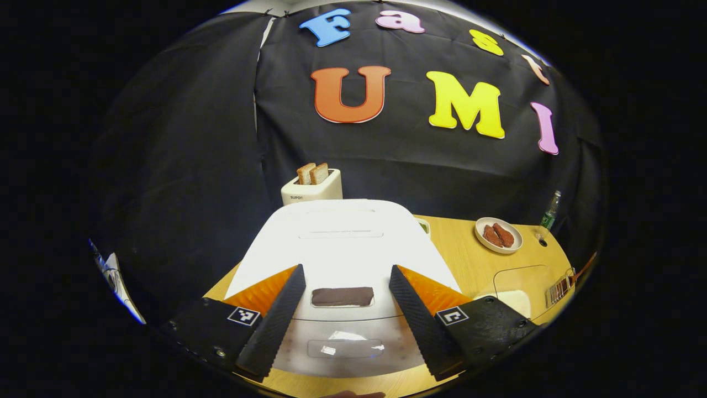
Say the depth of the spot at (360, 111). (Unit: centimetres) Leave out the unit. 57.1
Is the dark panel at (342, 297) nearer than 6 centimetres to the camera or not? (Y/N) N
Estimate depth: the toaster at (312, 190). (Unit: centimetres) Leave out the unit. 41.3
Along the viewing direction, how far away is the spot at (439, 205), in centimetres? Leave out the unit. 67.5
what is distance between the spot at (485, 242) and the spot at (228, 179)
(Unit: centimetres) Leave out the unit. 95.1
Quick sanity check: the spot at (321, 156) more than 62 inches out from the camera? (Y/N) N
